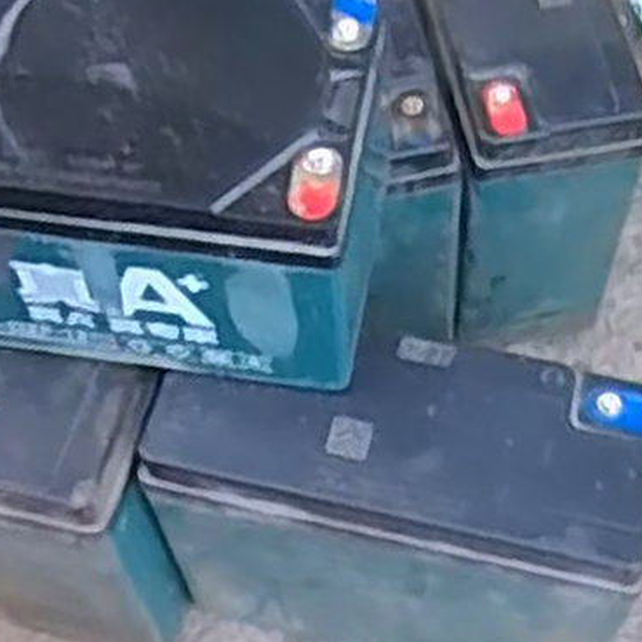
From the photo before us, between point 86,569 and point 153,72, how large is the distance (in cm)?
18.7

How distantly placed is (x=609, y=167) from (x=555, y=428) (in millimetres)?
143

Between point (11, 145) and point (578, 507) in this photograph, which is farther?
point (578, 507)

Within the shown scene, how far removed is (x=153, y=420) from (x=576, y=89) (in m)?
0.214

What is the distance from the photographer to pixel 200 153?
38.0 cm

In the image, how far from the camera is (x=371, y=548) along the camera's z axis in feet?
1.479

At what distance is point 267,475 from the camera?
0.437 meters

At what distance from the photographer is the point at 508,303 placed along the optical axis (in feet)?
2.018

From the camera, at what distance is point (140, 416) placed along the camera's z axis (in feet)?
1.478

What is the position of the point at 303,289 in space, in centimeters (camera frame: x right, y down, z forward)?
(-0.5, -0.9, 39.3)

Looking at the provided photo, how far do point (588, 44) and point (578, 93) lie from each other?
0.026 metres

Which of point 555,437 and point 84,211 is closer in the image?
point 84,211

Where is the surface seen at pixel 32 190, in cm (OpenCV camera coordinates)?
(-8.3, -3.8, 38.1)

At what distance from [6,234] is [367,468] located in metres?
0.138

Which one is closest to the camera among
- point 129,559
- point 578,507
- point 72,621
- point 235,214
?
point 235,214

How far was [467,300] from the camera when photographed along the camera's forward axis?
60.6cm

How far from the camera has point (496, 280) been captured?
0.593 m

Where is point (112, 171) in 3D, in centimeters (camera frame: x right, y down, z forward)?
(-6.0, -4.3, 38.0)

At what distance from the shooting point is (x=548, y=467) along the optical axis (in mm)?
432

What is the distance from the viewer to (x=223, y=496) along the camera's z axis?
0.445m

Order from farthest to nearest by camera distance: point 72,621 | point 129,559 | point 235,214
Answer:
point 72,621, point 129,559, point 235,214

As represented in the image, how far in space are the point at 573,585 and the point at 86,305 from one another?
0.612 feet
